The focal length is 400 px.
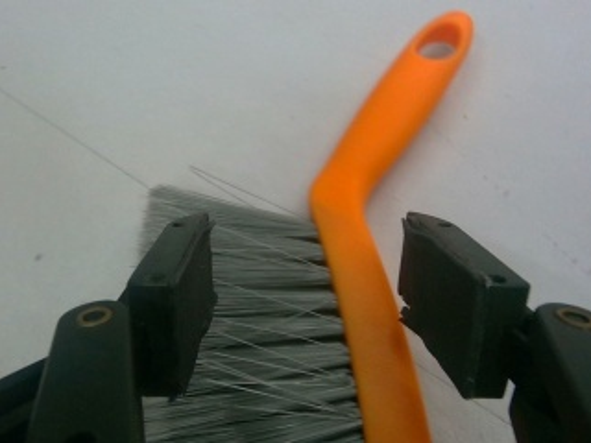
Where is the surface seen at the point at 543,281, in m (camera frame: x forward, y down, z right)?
(0.134, 0.019, 0.080)

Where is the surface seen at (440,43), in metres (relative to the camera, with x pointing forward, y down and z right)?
(0.182, -0.079, 0.064)

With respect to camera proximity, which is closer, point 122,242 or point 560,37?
point 122,242

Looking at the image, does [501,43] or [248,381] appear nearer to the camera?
[248,381]

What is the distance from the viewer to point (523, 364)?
0.069 meters

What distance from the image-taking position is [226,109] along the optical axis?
0.586 feet

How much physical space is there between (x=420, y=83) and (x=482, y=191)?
0.050 metres

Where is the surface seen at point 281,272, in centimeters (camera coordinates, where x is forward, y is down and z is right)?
(13.7, 1.7, -0.5)

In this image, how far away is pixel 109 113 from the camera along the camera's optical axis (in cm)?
18.2

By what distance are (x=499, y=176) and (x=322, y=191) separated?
0.066 metres

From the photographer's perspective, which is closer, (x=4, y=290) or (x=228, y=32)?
(x=4, y=290)

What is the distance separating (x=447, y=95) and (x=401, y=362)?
4.51 inches

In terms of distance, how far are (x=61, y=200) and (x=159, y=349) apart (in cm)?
12.3

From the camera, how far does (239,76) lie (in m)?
0.187

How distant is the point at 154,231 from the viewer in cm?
15.1

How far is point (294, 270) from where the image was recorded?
0.137 m

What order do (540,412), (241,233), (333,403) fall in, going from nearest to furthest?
(540,412) < (333,403) < (241,233)

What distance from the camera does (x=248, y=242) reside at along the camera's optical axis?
0.136 meters

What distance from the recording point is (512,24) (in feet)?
0.624

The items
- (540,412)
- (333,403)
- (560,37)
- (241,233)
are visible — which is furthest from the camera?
(560,37)

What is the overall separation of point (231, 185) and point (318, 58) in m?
0.078

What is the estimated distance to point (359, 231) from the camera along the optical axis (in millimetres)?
140

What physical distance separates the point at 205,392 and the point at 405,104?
0.127 m
